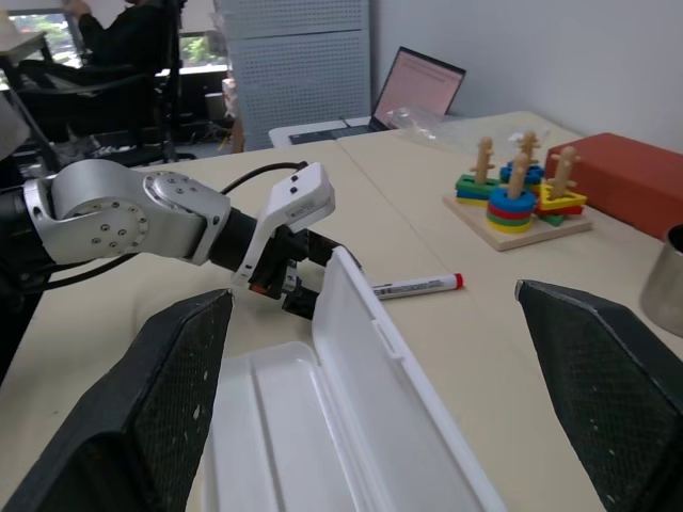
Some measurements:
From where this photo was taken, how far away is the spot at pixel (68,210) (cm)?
26.7
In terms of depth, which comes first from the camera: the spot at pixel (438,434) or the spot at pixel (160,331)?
spot at pixel (160,331)
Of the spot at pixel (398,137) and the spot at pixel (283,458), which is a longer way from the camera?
spot at pixel (398,137)
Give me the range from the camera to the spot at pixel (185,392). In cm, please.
7.3
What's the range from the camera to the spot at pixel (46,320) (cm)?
37.9
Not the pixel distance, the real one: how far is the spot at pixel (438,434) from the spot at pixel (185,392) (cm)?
13.0
